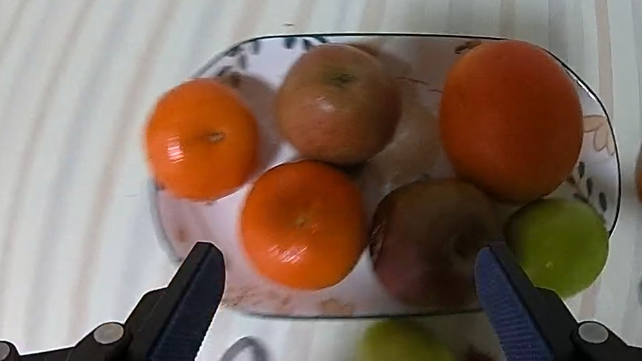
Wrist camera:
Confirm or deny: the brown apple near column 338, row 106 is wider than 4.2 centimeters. Yes
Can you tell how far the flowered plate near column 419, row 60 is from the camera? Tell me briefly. About 25.0 centimeters.
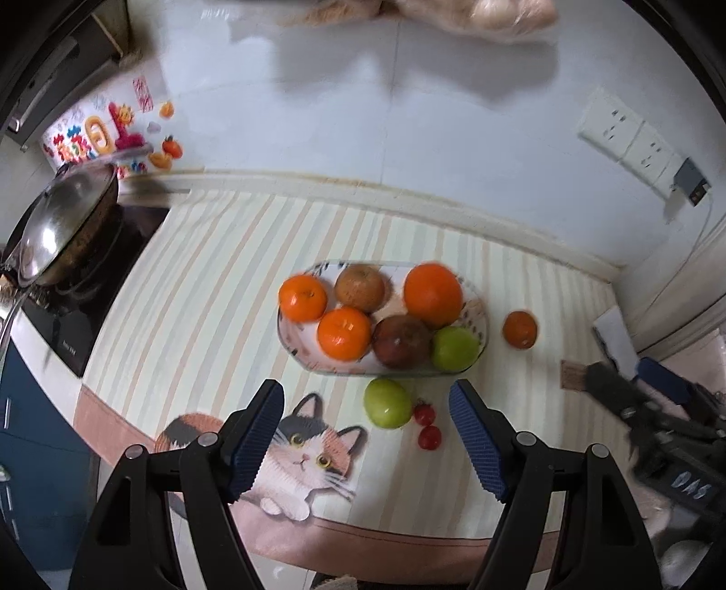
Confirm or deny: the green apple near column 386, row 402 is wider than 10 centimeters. No
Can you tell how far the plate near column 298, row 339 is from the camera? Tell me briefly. About 34.2 centimeters.
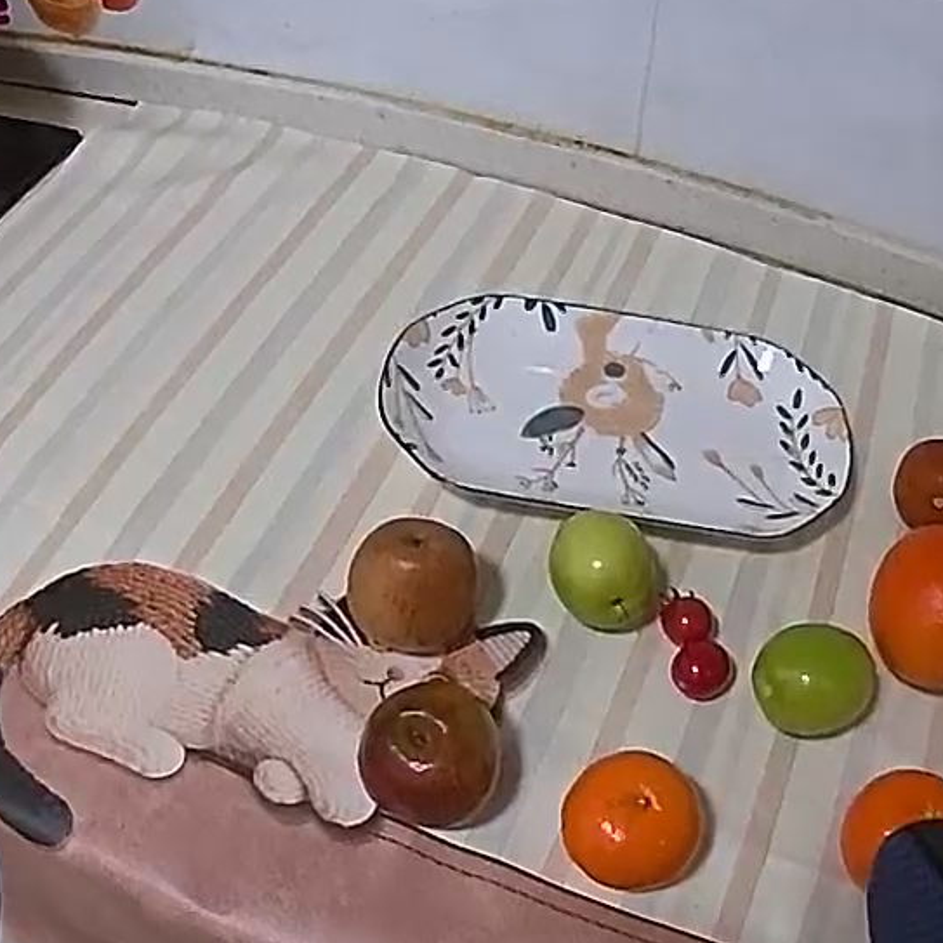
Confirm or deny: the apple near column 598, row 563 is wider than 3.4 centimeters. Yes
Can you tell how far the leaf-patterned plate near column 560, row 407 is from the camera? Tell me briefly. About 63.0 centimeters.
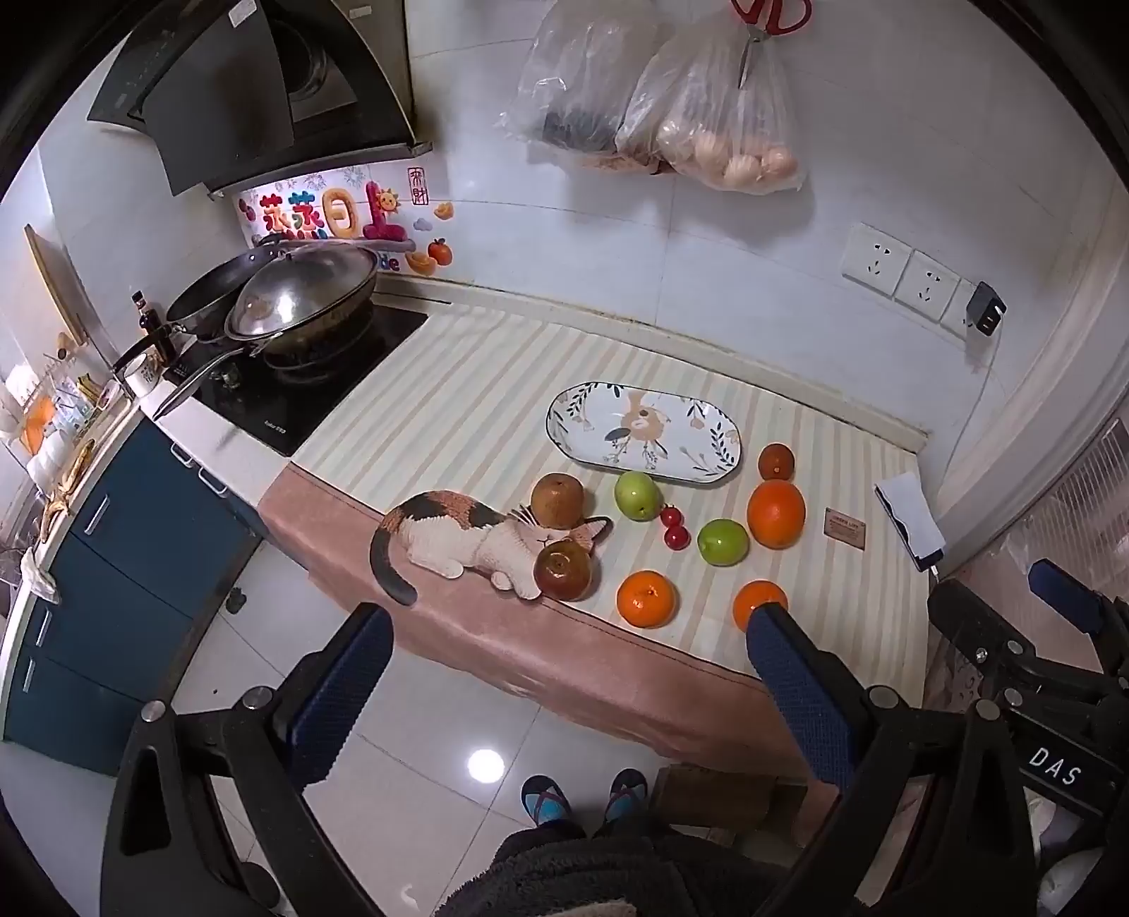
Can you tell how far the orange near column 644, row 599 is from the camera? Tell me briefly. About 43.4 centimeters.
